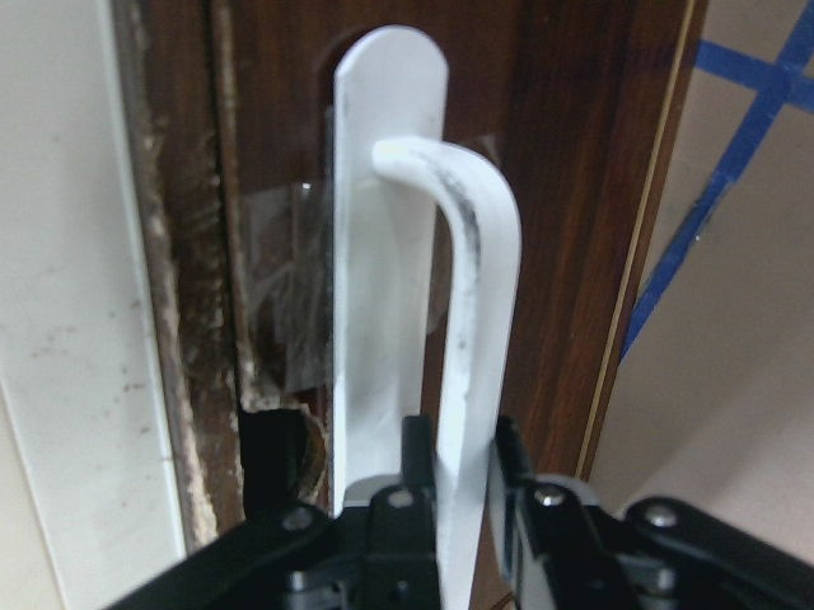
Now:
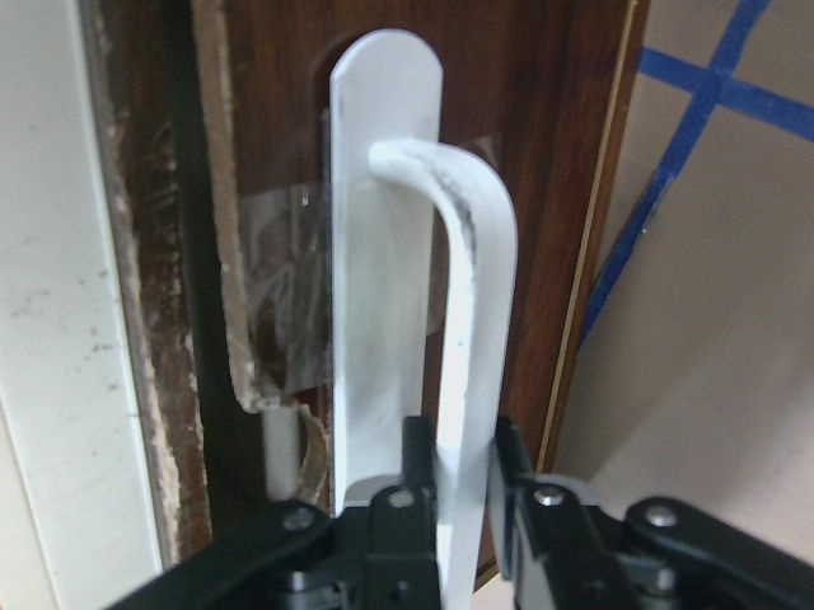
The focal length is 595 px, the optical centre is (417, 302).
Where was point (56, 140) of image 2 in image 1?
[83, 153]
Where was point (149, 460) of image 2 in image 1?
[183, 508]
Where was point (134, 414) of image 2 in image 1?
[167, 459]
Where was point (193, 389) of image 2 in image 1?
[234, 429]
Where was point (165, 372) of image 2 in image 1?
[204, 413]
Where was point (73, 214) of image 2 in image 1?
[102, 238]
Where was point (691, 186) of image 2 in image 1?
[752, 190]
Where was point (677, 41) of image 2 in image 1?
[740, 34]
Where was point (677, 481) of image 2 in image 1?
[728, 502]
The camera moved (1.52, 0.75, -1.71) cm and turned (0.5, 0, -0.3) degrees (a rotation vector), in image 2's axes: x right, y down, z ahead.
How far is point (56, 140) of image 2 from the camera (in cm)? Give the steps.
In image 1: (83, 153)
Lens distortion: small
With the camera's turn undone = (83, 153) rotated by (-0.5, 0, 0.3) degrees = (84, 157)
Disparity in x = 84 - 56 = 28 px
Pixels from centre = 84 - 417 = -333 px
Depth = (focal length · move right - pixels from centre · move ahead) / disparity = (595 · 1.52 - (-333) · (-1.71)) / 28 = (904.4 - 569.43) / 28 = 334.97 / 28 = 12.0 cm
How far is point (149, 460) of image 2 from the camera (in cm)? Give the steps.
In image 1: (183, 508)
Lens distortion: small
With the camera's turn undone = (183, 508) rotated by (-0.5, 0, 0.3) degrees = (181, 513)
Disparity in y = 513 - 460 = 53 px
Pixels from centre = 513 - 302 = 211 px
Depth = (focal length · move down - pixels from centre · move ahead) / disparity = (595 · 0.75 - 211 · (-1.71)) / 53 = (446.25 - (-360.81)) / 53 = 807.06 / 53 = 15.2 cm
